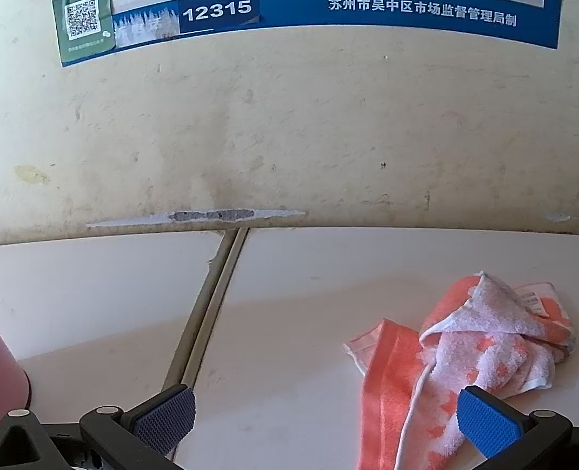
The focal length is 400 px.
> Figure out whether the point at (295, 364) or the white desk at pixel (290, 303) is nearer the camera.
The point at (295, 364)
> From this vantage point, how far off is the point at (248, 330)?
15.5in
> Estimate how far from the lens the point at (235, 140) is.
21.8in
> Tell me if the point at (363, 137) is beyond 40in from the camera.
No
> How far apart, point to point, are the point at (248, 330) and the point at (551, 257)?
15.8in
> please estimate depth for the point at (493, 29)
17.0in
